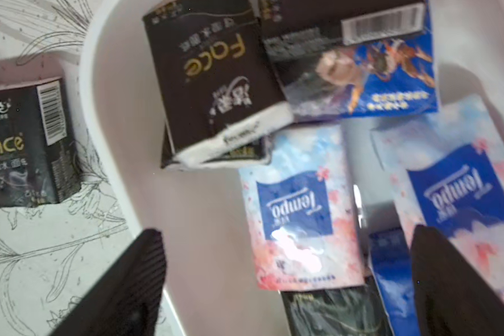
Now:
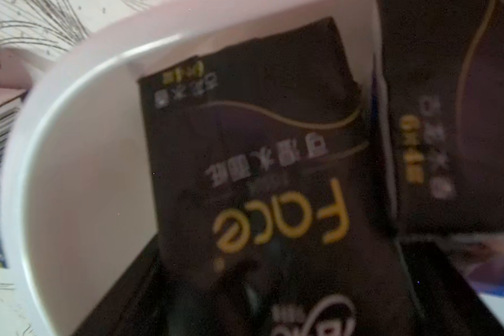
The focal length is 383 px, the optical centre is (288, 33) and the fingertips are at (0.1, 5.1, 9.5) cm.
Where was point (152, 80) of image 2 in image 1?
[150, 15]
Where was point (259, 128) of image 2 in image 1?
[203, 20]
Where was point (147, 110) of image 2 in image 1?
[148, 27]
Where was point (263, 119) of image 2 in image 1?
[205, 17]
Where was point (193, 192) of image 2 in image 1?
[174, 55]
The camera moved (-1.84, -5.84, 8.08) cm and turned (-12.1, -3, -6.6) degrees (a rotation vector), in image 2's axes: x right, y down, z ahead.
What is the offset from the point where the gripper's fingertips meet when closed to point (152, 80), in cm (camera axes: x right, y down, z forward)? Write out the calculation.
Match in image 1: (150, 15)
Lens distortion: small
Corrected for the turn = (150, 15) rotated by (12.1, 3, 6.6) degrees = (175, -82)
Parallax in y = -82 - 80 = -162 px
Pixels from centre = -82 - 33 = -115 px
Depth = (focal length × move down - pixels from centre × move ahead) / parallax = (383 × (-5.84) - (-115) × 8.08) / (-162) = (-2236.72 - (-929.2)) / (-162) = -1307.52 / (-162) = 8.1 cm
Right of the camera = (x - centre x) × depth / focal length = (152 - 288) × 8.1 / 383 = -2.9 cm
Down from the camera = (y - centre y) × depth / focal length = (80 - 33) × 8.1 / 383 = 1.0 cm
Offset = (right, down, depth) - fingertips = (-2.9, 1.0, 8.1) - (0.1, 5.1, 9.5) = (-3.0, -4.1, -1.4) cm
Between the fingers? no
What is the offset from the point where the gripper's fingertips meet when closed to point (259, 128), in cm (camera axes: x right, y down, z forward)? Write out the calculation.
Match in image 1: (203, 20)
Lens distortion: small
Corrected for the turn = (203, 20) rotated by (12.1, 3, 6.6) degrees = (228, -71)
Parallax in y = -71 - 128 = -199 px
Pixels from centre = -71 - 33 = -104 px
Depth = (focal length × move down - pixels from centre × move ahead) / parallax = (383 × (-5.84) - (-104) × 8.08) / (-199) = (-2236.72 - (-840.32)) / (-199) = -1396.4 / (-199) = 7.0 cm
Right of the camera = (x - centre x) × depth / focal length = (259 - 288) × 7.0 / 383 = -0.5 cm
Down from the camera = (y - centre y) × depth / focal length = (128 - 33) × 7.0 / 383 = 1.7 cm
Offset = (right, down, depth) - fingertips = (-0.5, 1.7, 7.0) - (0.1, 5.1, 9.5) = (-0.6, -3.4, -2.5) cm
Between the fingers? no
